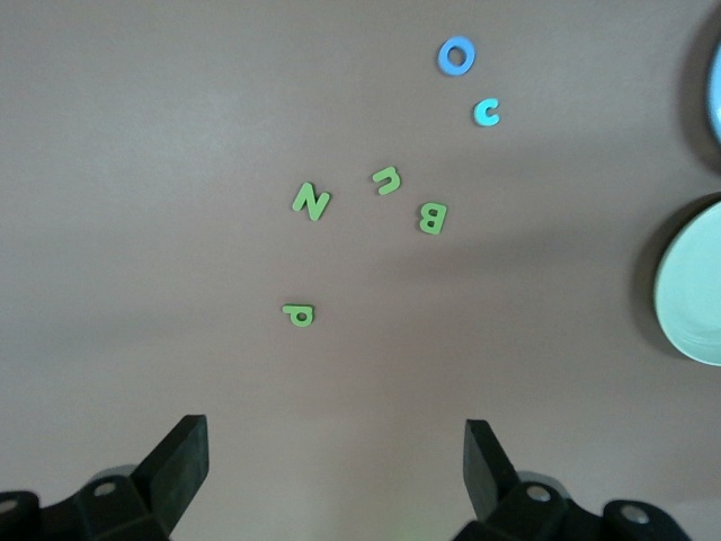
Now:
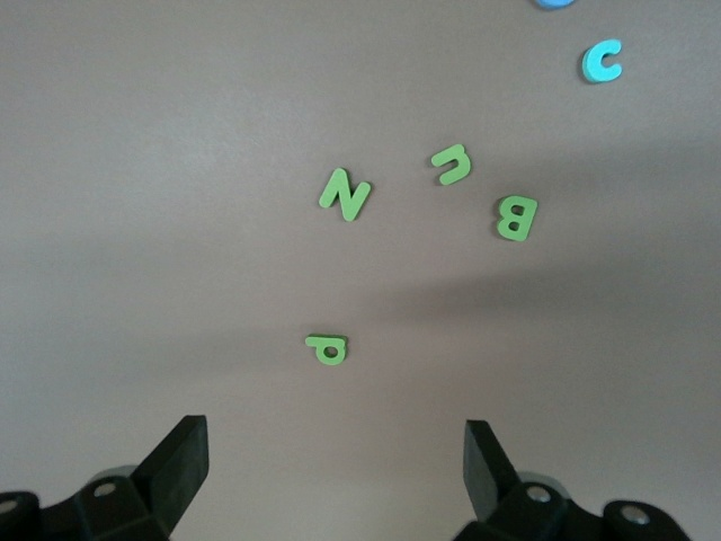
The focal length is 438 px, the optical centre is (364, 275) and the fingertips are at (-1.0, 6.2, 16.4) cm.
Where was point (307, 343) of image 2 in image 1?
[284, 310]
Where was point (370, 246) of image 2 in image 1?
[330, 238]
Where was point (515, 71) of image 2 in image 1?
[429, 117]
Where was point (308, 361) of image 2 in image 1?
[283, 324]
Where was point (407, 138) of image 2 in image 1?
[355, 161]
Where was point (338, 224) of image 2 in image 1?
[306, 223]
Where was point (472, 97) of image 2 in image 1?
[400, 134]
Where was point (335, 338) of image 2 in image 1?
[304, 306]
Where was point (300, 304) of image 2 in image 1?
[278, 282]
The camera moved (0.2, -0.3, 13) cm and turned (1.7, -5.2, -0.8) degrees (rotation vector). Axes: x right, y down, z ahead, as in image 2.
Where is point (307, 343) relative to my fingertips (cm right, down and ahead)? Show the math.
In image 1: (284, 310)
Lens distortion: small
With the camera's turn undone = (284, 310) rotated by (-1.7, 5.2, 0.8) degrees = (324, 322)
Parallax in y = 322 - 343 = -21 px
Pixels from centre = 322 - 275 = 47 px
Depth = (focal length × move down - pixels from centre × move ahead) / parallax = (438 × (-0.3) - 47 × 13) / (-21) = (-131.4 - 611) / (-21) = -742.4 / (-21) = 35.4 cm
Right of the camera = (x - centre x) × depth / focal length = (307 - 364) × 35.4 / 438 = -4.6 cm
Down from the camera = (y - centre y) × depth / focal length = (343 - 275) × 35.4 / 438 = 5.5 cm
From the fingertips = (right, down, depth) - fingertips = (-4.6, 5.5, 35.4) - (-1.0, 6.2, 16.4) = (-3.6, -0.7, 19.0) cm
Would the fingertips close on that exact spot? no
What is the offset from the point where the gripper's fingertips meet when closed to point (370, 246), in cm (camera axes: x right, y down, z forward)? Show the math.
In image 1: (330, 238)
Lens distortion: small
With the camera's turn undone = (330, 238) rotated by (-1.7, 5.2, 0.8) degrees = (370, 251)
Parallax in y = 251 - 246 = 5 px, too small to triangulate
Depth by eye ≈ 33.8 cm
Right of the camera = (x - centre x) × depth / focal length = (370 - 364) × 33.8 / 438 = 0.5 cm
Down from the camera = (y - centre y) × depth / focal length = (246 - 275) × 33.8 / 438 = -2.2 cm
From the fingertips = (right, down, depth) - fingertips = (0.5, -2.2, 33.8) - (-1.0, 6.2, 16.4) = (1.5, -8.4, 17.4) cm
Would the fingertips close on that exact spot? no
